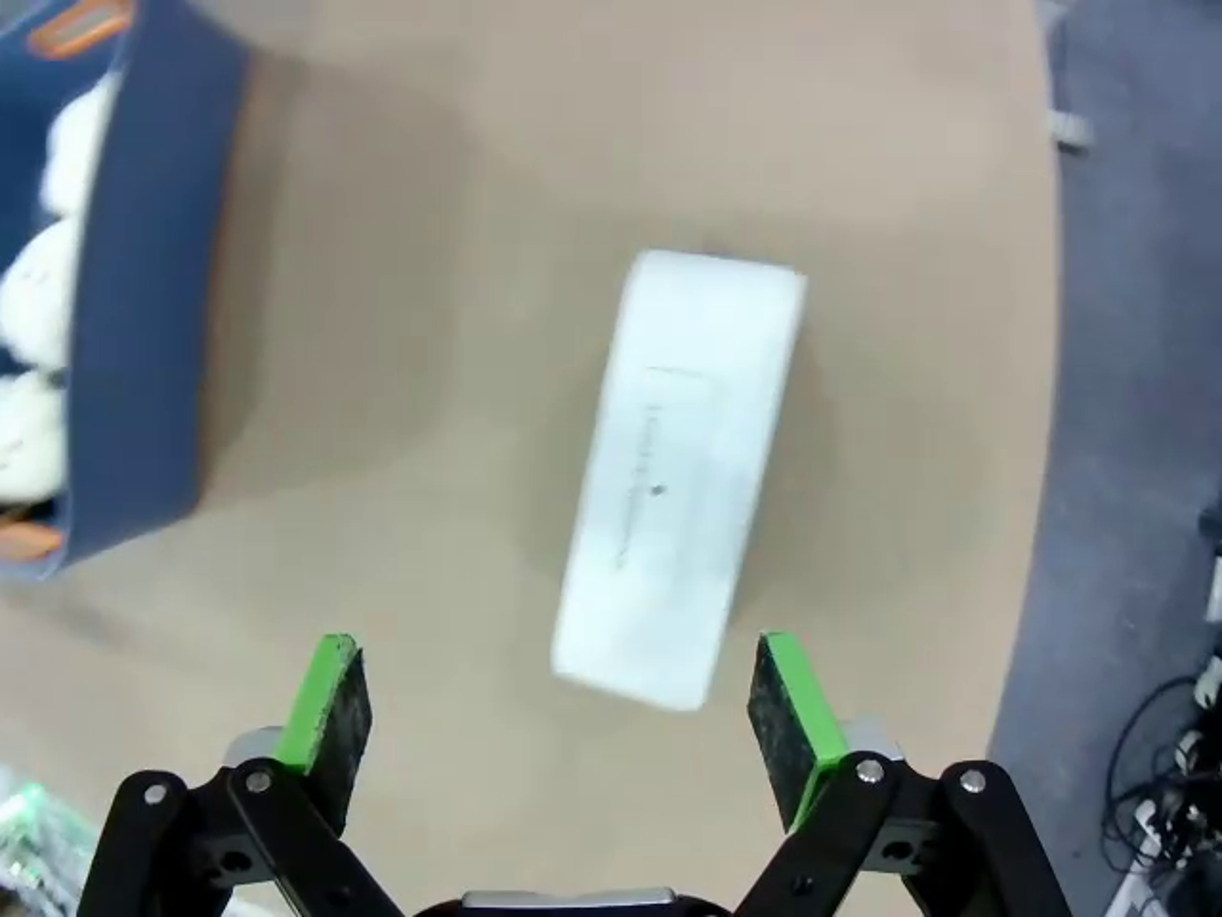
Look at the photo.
The estimated width of the clock is 4.6cm.
Seen from the camera, the clock lies at a depth of 18.3cm.
The estimate for the length of the clock is 12.6cm.
